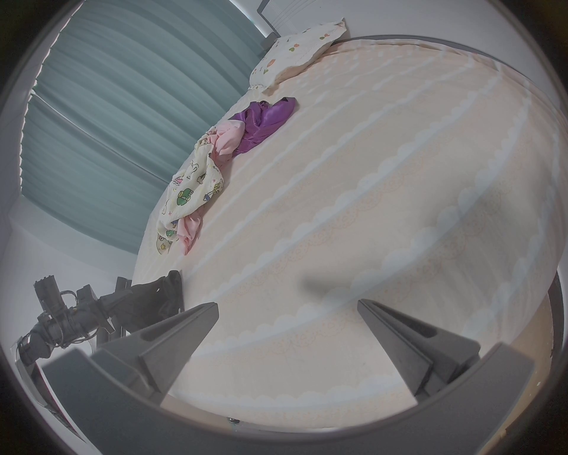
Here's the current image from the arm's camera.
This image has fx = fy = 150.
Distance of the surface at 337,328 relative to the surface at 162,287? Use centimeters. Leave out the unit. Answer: 36.1
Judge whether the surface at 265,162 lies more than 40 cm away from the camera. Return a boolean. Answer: false
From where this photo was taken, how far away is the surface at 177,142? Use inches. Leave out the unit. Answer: 47.2
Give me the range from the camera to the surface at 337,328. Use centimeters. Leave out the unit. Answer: 10.8
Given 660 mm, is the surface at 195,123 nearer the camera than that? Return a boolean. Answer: false
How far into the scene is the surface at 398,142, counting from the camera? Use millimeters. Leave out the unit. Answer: 132
